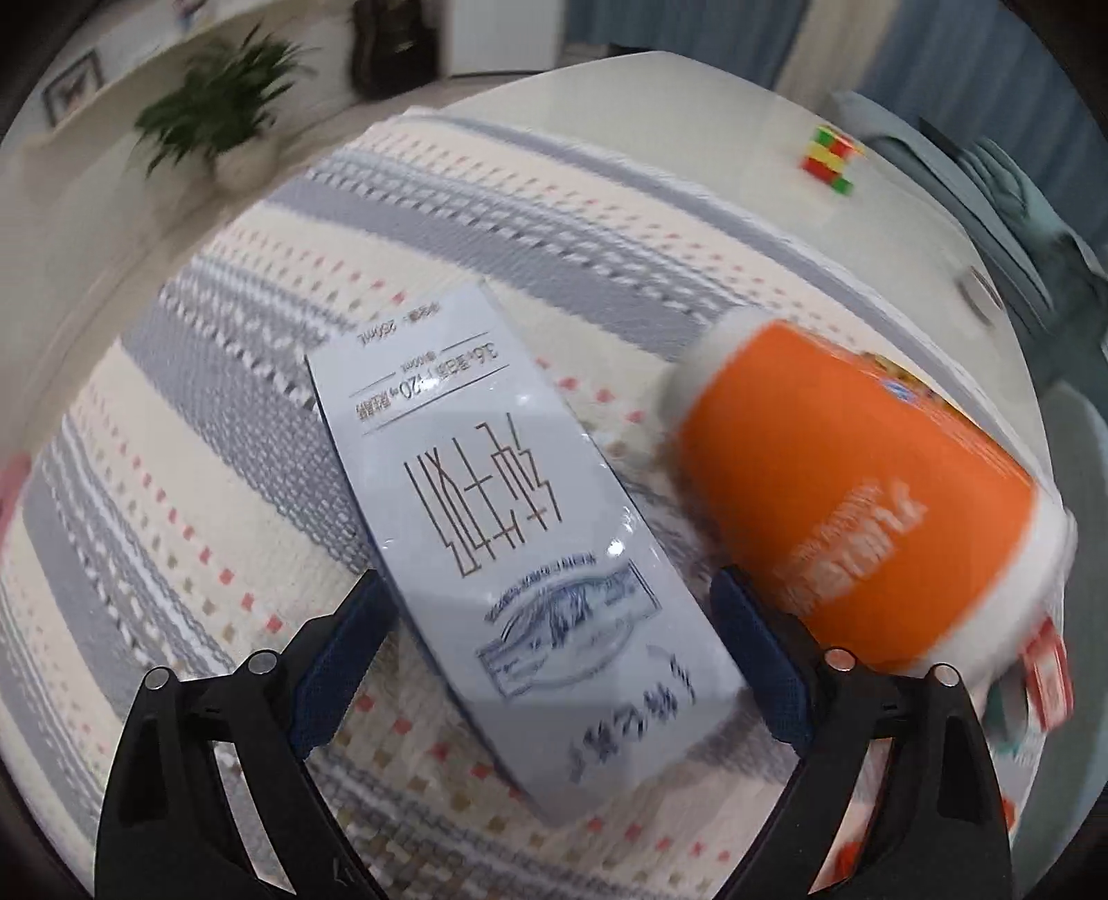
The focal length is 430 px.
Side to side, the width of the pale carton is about 5 cm.
